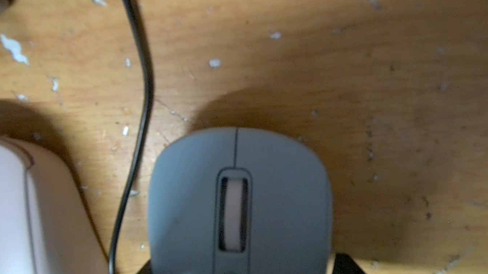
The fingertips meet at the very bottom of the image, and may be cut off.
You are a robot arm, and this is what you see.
<question>Tell me whether the grey mouse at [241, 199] is above or below the gripper axis in the wrist view, and how far. Measure in meters.</question>
<answer>up by 0.041m</answer>
